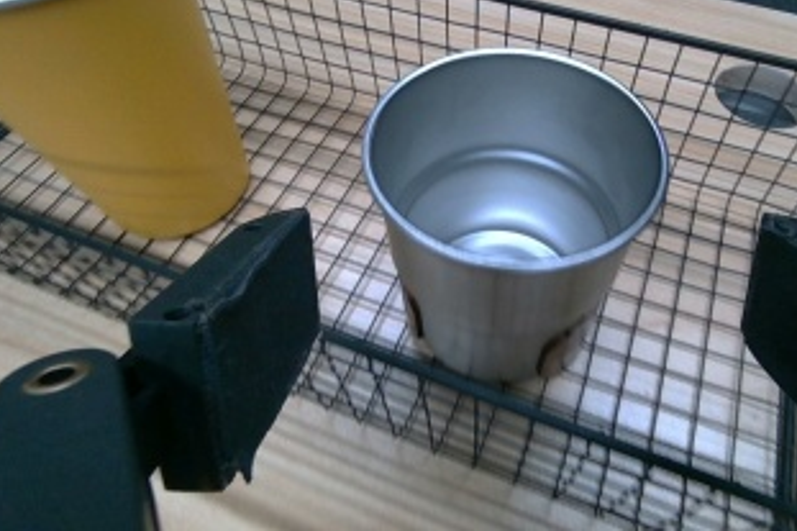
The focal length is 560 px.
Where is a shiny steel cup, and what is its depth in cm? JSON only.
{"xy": [516, 157], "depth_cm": 19.9}
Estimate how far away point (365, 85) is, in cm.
28.9
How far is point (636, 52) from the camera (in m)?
0.311
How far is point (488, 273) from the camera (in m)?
0.129
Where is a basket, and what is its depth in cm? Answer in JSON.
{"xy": [662, 437], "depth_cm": 18.4}
